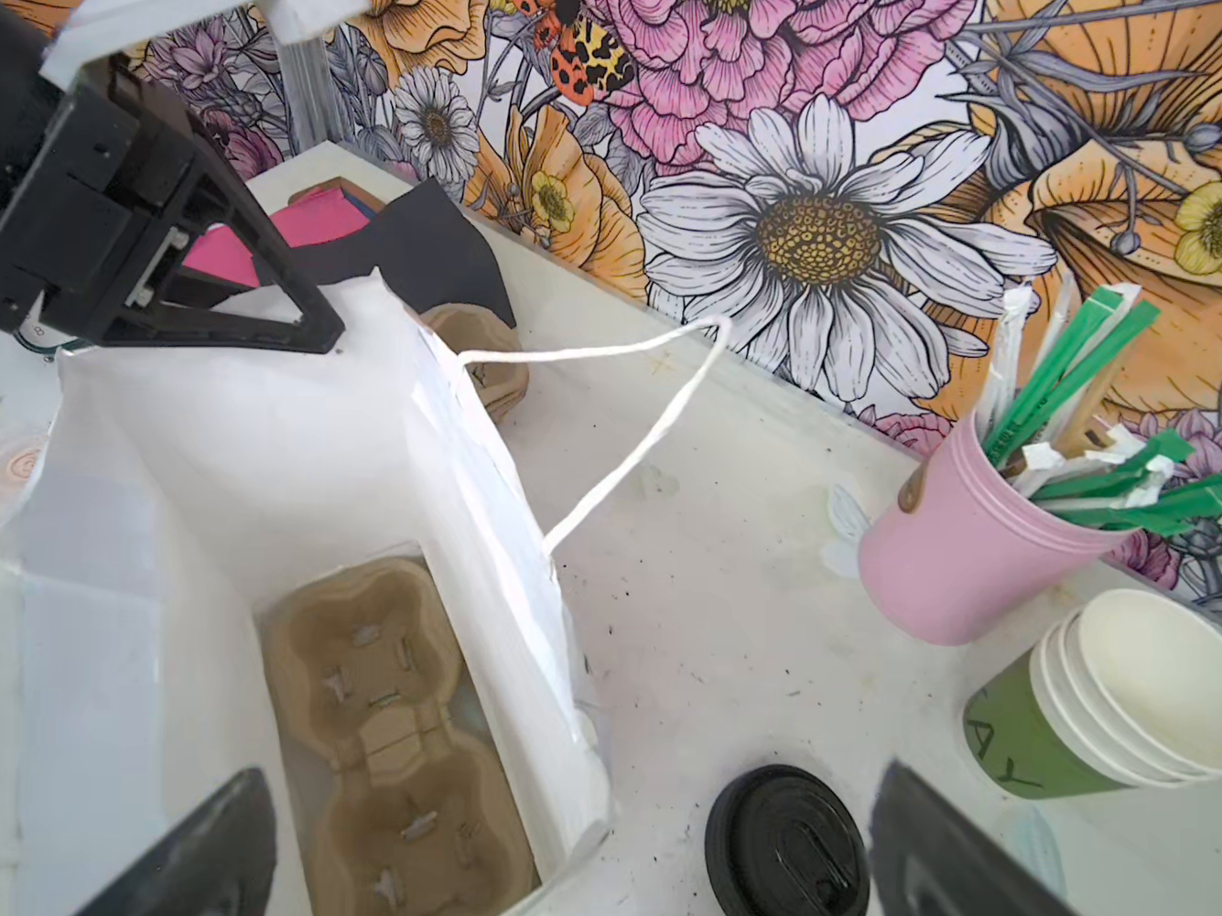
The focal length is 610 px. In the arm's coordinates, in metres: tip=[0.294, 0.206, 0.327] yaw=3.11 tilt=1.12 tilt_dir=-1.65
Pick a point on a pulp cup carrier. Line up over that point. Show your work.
Pulp cup carrier: pixel (395, 761)
Spot straight below the gripper: (520, 911)
Error right in the picture ≈ -0.075 m
Error up in the picture ≈ 0.065 m
Picture right, in the arm's axes = (cos(yaw), sin(yaw)) = (cos(3.11), sin(3.11)) = (-1.000, 0.032)
Picture up, in the arm's axes = (-sin(yaw), cos(yaw)) = (-0.032, -1.000)
Move = error right · picture right + error up · picture up = -0.075 · (-1.000, 0.032) + 0.065 · (-0.032, -1.000) = (0.073, -0.067) m
Target = tip + move = (0.294, 0.206) + (0.073, -0.067) = (0.367, 0.139) m
Length of the move = √(0.073² + (-0.067)²) = 0.099 m
Already lined up (within 0.02 m)? 0.099 ≥ 0.02, so no
